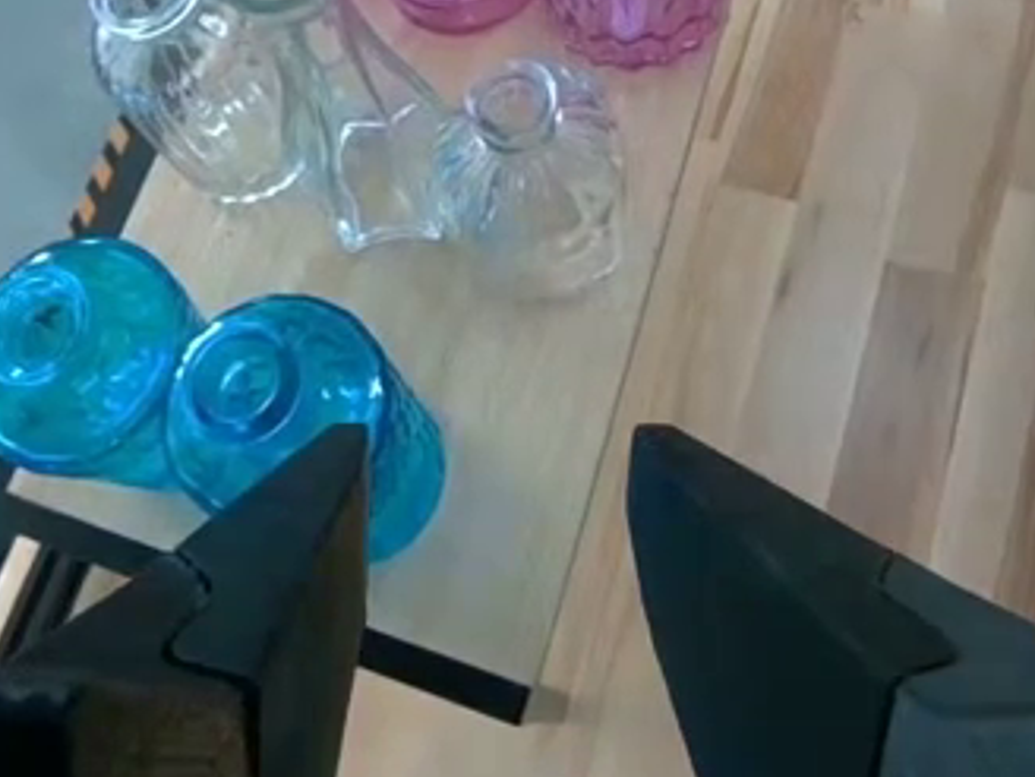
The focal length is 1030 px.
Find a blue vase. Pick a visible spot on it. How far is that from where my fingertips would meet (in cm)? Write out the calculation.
Where the fingertips would meet: pixel (515, 472), depth ~ 11.0 cm
Blue vase: pixel (86, 320), depth ~ 27.7 cm
Forward = object depth - fingertip depth = 27.7 - 11.0 = 16.7 cm
Right of the fingertips ~ -10.1 cm
Down from the fingertips ~ -1.2 cm
Distance = sqrt(forward**2 + right**2 + down**2) = sqrt(16.7**2 + (-10.1)**2 + (-1.2)**2) = 19.6 cm
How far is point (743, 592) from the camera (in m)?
0.079
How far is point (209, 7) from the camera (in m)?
0.295
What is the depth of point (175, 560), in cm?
7.4
